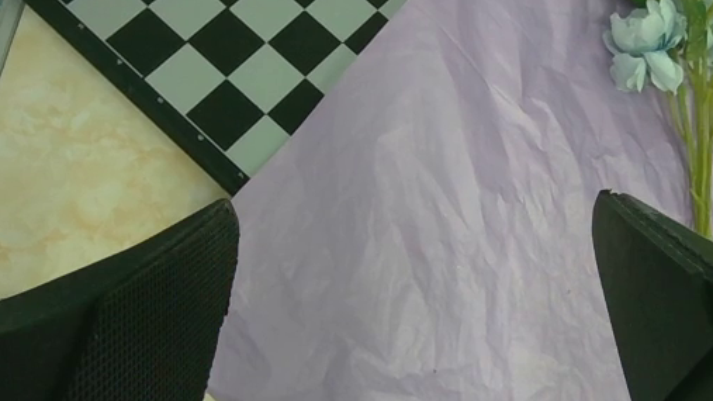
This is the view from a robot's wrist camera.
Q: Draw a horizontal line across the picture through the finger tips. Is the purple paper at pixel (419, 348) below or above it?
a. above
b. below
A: b. below
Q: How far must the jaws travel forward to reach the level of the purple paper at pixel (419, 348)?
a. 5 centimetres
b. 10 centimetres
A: a. 5 centimetres
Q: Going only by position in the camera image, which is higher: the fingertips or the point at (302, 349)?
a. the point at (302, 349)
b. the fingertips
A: b. the fingertips
